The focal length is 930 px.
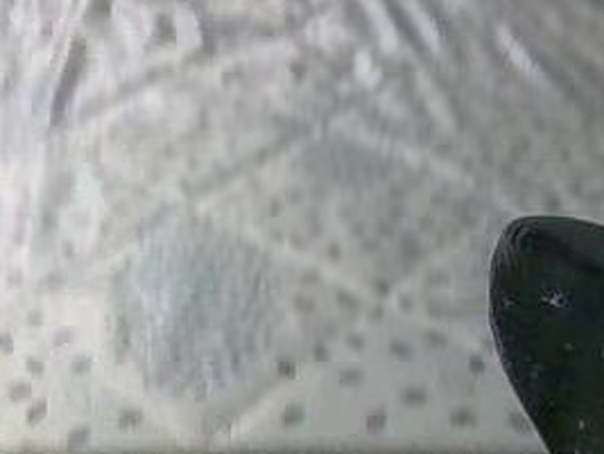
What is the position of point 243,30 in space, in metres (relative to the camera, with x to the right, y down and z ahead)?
(-0.036, -0.120, 0.561)

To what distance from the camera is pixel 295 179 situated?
0.423 metres

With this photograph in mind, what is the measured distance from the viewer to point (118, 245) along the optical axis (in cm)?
37.4

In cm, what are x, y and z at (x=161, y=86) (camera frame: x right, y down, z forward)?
(-7.6, -7.6, 49.3)

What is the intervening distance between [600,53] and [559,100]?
7.3 cm

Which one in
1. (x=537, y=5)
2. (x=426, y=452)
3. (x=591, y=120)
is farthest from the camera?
(x=537, y=5)

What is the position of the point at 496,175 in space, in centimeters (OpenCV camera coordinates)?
(8.6, -2.4, 43.7)

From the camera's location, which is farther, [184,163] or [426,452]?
[184,163]

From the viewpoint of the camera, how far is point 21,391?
306mm

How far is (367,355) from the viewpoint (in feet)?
1.088

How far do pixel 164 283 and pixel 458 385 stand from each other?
0.113 meters

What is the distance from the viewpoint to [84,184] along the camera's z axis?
1.345 feet

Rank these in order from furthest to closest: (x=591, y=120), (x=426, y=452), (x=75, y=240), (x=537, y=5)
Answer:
(x=537, y=5) > (x=591, y=120) > (x=75, y=240) > (x=426, y=452)

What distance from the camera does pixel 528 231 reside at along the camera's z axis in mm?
102

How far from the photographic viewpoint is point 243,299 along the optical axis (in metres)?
0.352

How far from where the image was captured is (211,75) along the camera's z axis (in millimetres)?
506

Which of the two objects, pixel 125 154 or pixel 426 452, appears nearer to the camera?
pixel 426 452

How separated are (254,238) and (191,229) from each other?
2.7cm

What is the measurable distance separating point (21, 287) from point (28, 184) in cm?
7.6

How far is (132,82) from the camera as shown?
0.496 m

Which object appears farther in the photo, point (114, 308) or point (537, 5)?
point (537, 5)

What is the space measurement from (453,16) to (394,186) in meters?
0.210

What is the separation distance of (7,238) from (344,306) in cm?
14.1
